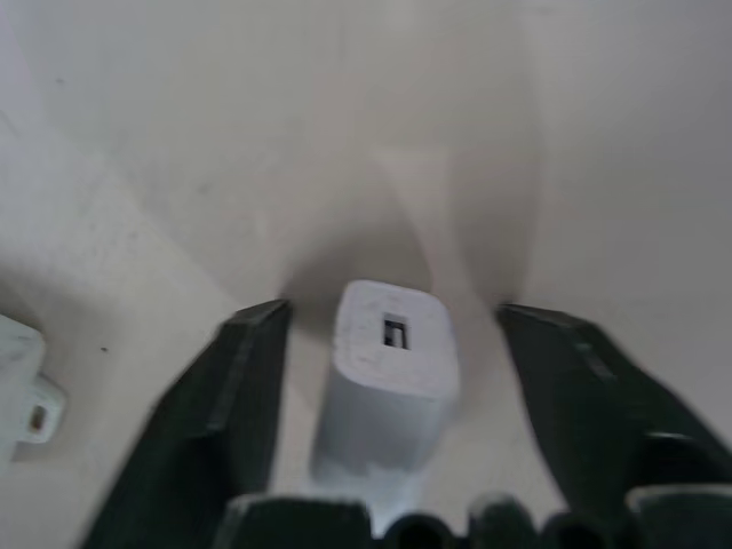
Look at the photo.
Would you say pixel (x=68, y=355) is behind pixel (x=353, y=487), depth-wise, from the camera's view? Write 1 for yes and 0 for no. 1
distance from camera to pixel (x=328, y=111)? 8.8 cm
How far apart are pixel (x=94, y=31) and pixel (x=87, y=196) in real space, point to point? 3.4 cm
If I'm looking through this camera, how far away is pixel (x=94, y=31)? 8.4 cm
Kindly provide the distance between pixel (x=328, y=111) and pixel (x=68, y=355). 9.5 cm
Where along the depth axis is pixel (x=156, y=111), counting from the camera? 9.1 cm
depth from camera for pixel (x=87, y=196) 10.0 cm
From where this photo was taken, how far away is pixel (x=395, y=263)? 10.4 cm
